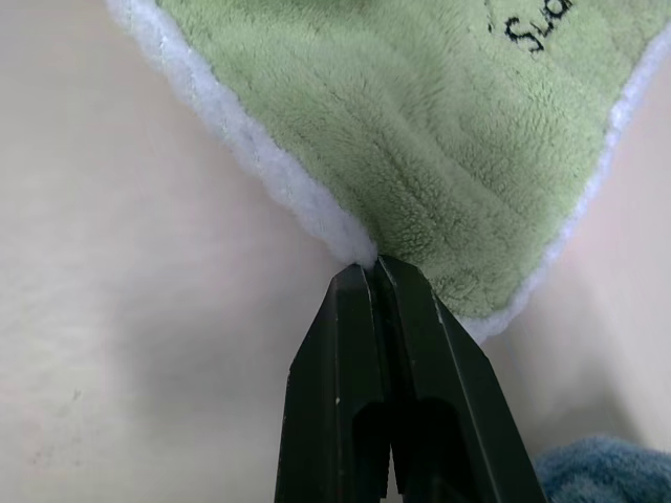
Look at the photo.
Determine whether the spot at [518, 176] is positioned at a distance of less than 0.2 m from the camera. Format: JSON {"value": true}
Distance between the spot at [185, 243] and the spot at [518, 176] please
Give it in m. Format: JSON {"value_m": 0.086}
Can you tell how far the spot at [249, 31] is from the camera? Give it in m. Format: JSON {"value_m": 0.091}
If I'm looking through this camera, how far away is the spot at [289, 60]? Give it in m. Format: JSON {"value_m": 0.093}
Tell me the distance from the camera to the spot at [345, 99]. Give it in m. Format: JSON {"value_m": 0.094}
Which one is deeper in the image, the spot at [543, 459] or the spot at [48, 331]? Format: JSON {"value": "spot at [543, 459]"}
